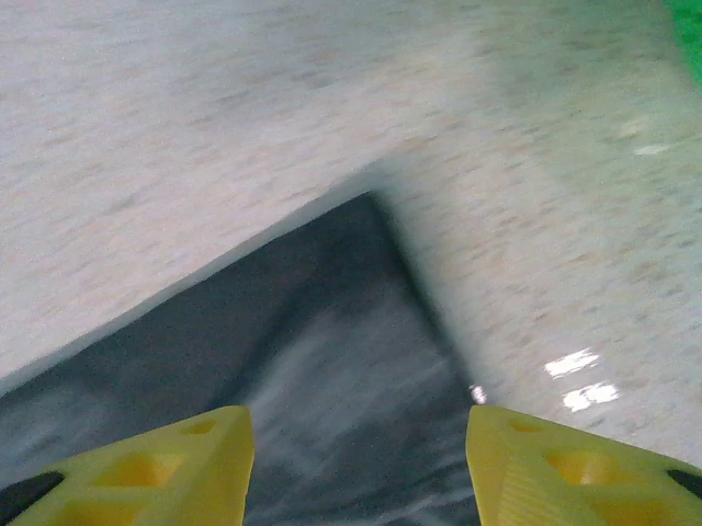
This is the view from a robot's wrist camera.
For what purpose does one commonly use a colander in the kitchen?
A colander is commonly used to drain water from foods such as pasta or washed vegetables.
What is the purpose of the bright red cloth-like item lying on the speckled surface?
The cloth-like item is dark grey or black rather than bright red, and its purpose cannot be determined from the photo.
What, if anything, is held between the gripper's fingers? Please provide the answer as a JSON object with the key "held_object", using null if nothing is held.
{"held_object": null}
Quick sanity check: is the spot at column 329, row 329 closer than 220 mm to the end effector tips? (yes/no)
yes
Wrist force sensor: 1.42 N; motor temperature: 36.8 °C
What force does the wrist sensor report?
The wrist sensor reports a force of 1.42 N.
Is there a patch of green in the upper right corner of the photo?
Yes, a patch of green is visible in the upper right corner.
